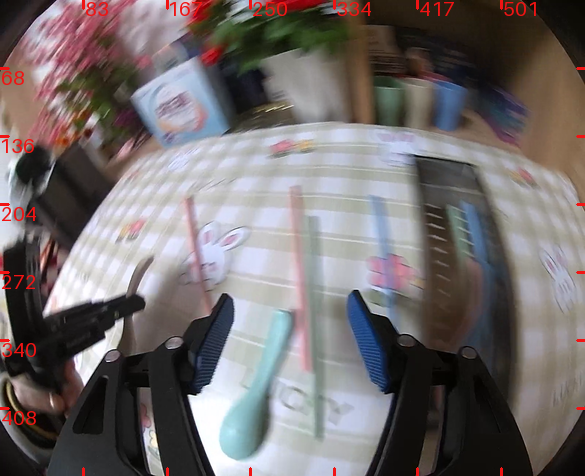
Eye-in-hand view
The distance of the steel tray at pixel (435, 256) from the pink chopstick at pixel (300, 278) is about 14 cm.
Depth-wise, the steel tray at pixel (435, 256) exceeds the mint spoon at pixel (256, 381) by 3 cm.
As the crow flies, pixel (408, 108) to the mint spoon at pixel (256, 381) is 49 cm.
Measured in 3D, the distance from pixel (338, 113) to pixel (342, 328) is 38 cm.
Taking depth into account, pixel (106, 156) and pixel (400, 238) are 140 cm apart.
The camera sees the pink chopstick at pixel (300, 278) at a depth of 22 cm.
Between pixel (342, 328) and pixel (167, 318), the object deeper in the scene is pixel (167, 318).
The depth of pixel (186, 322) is 21 cm.
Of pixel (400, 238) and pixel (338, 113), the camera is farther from pixel (338, 113).
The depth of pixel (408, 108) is 34 cm.
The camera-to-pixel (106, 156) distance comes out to 88 cm.
